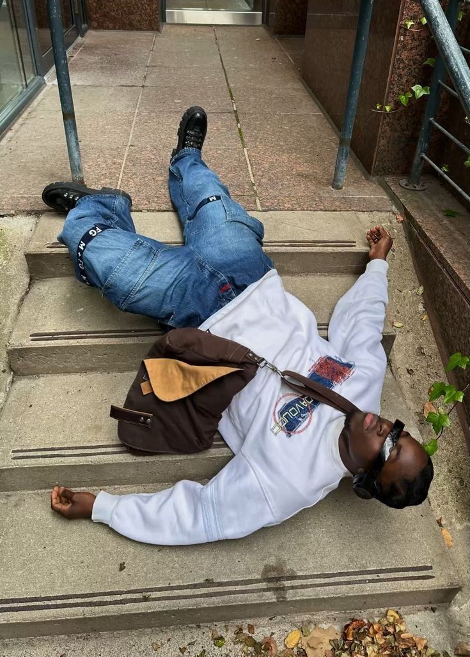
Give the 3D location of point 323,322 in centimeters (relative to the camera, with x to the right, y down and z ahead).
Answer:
(42, -3, 238)

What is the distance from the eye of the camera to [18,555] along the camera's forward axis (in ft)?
5.90

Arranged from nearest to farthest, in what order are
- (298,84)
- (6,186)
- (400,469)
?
(400,469) < (6,186) < (298,84)

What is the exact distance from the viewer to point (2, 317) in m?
2.35

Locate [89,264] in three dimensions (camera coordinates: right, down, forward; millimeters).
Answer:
(-612, -272, 2119)

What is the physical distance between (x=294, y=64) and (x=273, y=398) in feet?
16.1

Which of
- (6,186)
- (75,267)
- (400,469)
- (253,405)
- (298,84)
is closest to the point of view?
(400,469)

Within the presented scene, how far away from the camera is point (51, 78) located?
4.78m

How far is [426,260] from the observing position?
2.66 meters

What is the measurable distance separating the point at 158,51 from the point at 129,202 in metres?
4.11

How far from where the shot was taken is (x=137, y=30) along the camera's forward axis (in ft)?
21.5

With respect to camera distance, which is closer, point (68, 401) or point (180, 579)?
point (180, 579)

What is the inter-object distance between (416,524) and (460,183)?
1.90 meters

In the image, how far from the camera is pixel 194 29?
6848 mm

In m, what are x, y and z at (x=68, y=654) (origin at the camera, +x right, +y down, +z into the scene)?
(-0.57, 1.12, 1.72)

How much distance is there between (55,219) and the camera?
8.70ft

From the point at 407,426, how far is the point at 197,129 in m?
2.05

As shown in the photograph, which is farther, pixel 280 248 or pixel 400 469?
pixel 280 248

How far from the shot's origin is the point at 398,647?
175 centimetres

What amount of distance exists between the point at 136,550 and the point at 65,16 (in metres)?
5.95

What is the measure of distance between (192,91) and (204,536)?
13.3 ft

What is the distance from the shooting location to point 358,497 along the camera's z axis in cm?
201
